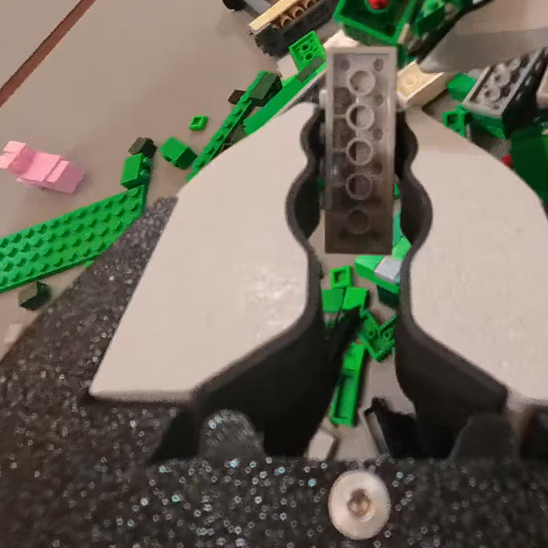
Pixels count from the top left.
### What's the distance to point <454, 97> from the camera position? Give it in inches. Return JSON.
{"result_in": 7.6}

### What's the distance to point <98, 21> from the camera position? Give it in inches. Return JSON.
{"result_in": 14.4}

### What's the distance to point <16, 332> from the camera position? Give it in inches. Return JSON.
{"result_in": 10.2}

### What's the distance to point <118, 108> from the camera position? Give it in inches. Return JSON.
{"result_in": 12.0}

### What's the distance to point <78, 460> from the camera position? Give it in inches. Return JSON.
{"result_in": 2.6}

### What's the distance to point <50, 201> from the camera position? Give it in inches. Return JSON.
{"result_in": 11.7}

